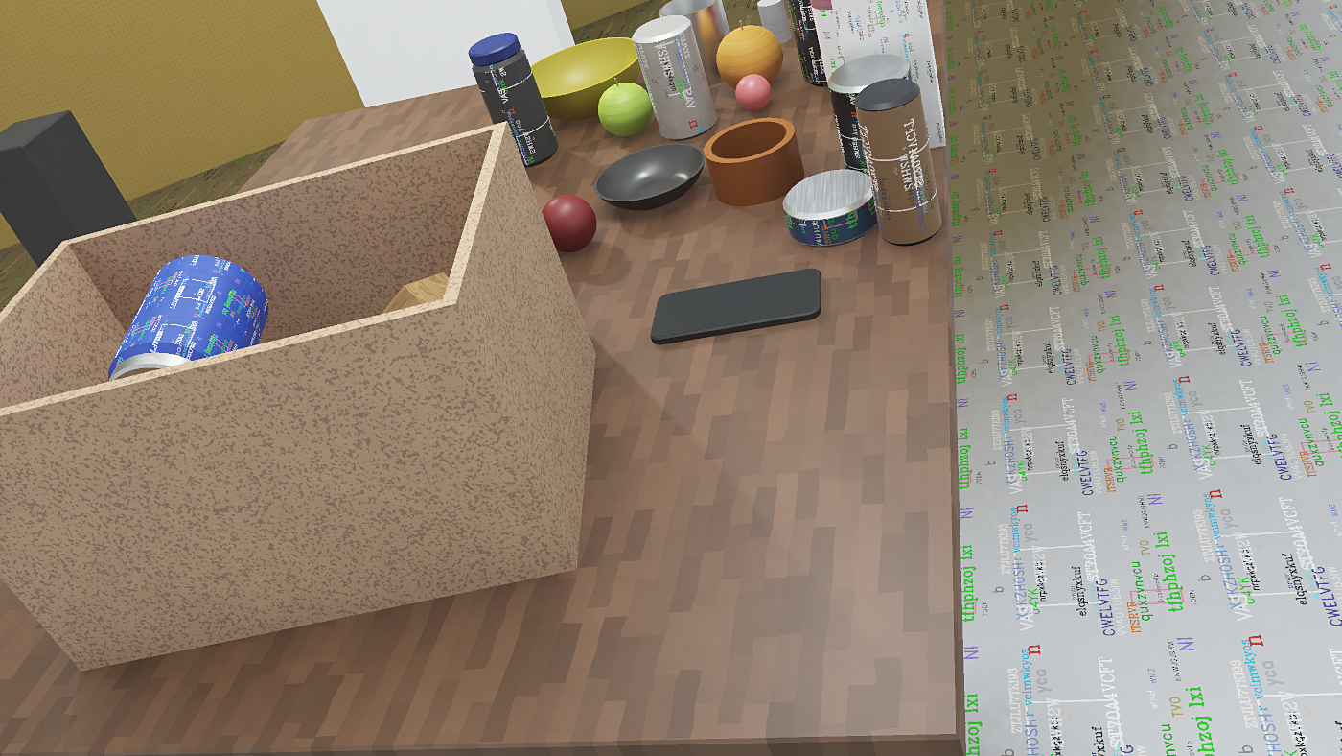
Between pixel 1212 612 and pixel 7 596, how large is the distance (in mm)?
1429

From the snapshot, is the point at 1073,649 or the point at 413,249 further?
the point at 1073,649

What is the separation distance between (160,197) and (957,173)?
286.9 centimetres

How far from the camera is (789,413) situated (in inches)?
34.02

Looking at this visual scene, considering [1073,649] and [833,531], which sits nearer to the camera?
[833,531]

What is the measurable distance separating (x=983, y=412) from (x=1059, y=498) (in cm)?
25.5

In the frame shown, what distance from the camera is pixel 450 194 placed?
905mm

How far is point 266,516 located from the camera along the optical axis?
0.76 m

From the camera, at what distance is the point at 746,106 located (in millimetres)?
1303

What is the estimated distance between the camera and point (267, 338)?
982 mm

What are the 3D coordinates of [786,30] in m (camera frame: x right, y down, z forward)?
(0.144, -0.433, 1.455)

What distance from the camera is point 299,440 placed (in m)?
0.73

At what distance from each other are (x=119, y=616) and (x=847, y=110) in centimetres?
71.4

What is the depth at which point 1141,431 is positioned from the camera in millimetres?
1891

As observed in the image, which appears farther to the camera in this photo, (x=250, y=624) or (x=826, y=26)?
(x=826, y=26)

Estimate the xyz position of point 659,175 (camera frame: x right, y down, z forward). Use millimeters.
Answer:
(-13, -215, 1240)

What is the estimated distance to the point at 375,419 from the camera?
2.352 feet
